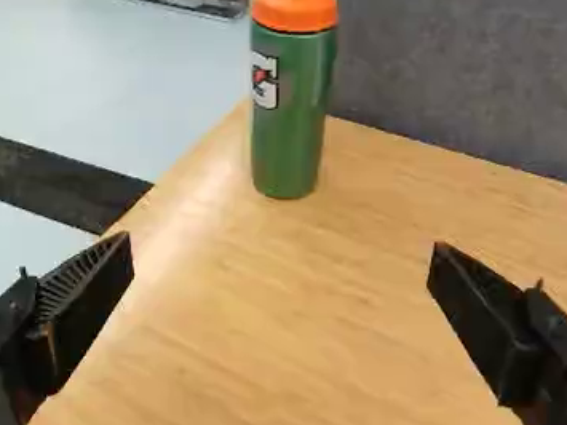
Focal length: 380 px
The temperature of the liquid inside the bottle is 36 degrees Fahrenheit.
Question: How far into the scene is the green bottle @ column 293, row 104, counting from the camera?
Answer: 32.7 cm.

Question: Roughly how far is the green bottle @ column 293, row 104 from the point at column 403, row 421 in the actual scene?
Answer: 25.6 cm.

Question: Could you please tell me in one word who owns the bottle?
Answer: Unknown

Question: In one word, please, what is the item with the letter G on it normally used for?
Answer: Drinking

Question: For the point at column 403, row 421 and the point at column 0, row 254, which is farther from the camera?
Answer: The point at column 0, row 254.

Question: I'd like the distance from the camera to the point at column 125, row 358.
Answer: 30.5 cm.

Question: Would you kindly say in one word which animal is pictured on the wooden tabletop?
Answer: None

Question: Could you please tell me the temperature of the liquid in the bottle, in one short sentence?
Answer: The liquid in the bottle is at 36 degrees Fahrenheit.

